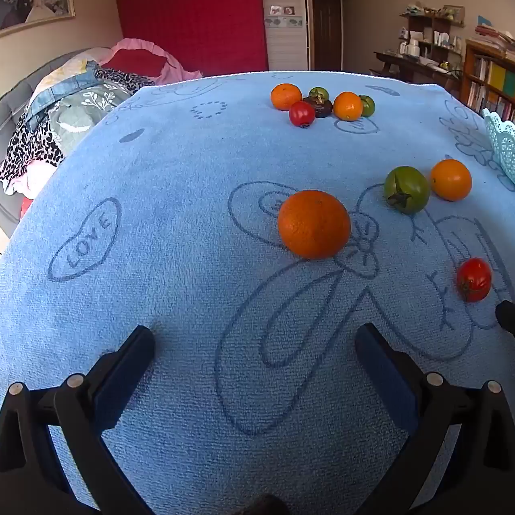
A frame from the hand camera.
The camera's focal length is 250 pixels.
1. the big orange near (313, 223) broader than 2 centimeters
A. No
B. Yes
B.
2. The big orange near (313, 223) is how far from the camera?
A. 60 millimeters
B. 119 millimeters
B.
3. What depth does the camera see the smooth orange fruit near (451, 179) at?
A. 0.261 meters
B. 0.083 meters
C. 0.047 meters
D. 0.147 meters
D.
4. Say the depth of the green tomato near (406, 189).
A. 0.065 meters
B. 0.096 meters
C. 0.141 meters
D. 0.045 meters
C.
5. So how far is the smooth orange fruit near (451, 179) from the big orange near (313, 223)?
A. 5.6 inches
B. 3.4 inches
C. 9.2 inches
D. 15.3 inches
A.
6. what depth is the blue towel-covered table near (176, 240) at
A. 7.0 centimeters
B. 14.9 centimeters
B.
